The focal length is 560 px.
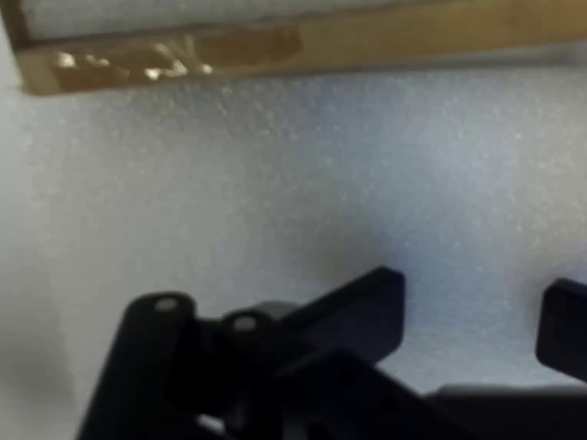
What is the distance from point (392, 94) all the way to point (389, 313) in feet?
0.18

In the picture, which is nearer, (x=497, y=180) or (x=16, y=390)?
(x=497, y=180)

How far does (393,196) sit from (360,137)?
18mm

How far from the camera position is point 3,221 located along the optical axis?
178 millimetres

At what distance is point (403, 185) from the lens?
14.5 centimetres

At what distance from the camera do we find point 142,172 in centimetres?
16.2

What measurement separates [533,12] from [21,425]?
201 mm

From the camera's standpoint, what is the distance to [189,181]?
0.16 metres

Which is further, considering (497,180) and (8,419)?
(8,419)

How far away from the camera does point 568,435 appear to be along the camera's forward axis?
0.275 ft

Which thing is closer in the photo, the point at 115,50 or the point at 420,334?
the point at 115,50

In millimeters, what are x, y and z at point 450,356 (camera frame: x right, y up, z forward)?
(44, -38, 157)

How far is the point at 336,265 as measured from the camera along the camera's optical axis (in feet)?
0.51

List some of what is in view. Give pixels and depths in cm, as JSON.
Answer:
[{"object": "cardboard box", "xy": [391, 35], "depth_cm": 9.5}, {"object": "translucent foam sheet", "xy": [283, 175], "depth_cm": 15.2}]

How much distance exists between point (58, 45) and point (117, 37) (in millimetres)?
12

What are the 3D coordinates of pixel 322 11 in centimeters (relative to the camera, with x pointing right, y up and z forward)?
(0.5, 3.7, 10.0)

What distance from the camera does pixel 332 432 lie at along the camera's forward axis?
9.3cm

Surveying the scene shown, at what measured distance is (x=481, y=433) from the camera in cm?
8.0
